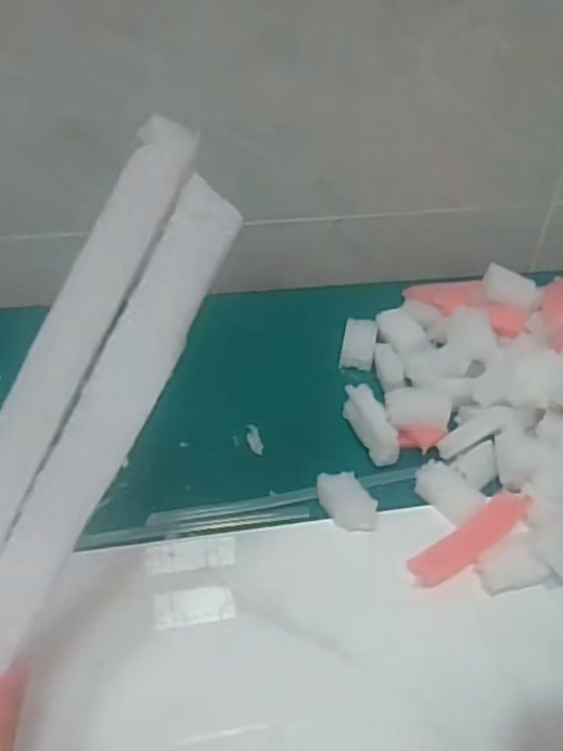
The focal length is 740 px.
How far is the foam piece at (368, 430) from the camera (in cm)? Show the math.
Edges: (347, 385), (395, 462)
Real size ≈ 7.0 cm
Size in pixels = √((395 - 347)² + (462 - 385)²) = 91 px
Distance = focal length × real size / size in pixels = 740 × 7.0 / 91 = 56.9 cm
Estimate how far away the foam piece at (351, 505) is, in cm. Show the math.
Edges: (321, 473), (370, 531)
Real size ≈ 5.3 cm
Size in pixels = √((370 - 321)² + (531 - 473)²) = 76 px
Distance = focal length × real size / size in pixels = 740 × 5.3 / 76 = 51.6 cm
